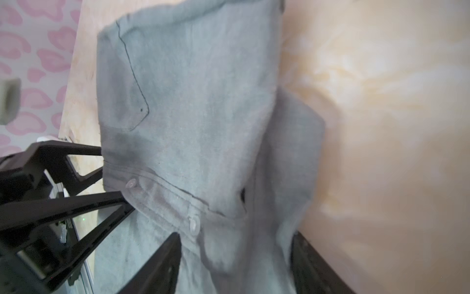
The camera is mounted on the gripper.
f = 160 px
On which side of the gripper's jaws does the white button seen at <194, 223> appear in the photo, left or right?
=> Left.
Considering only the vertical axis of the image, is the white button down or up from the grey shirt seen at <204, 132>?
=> Down.
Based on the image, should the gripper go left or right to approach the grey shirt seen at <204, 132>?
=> Left.
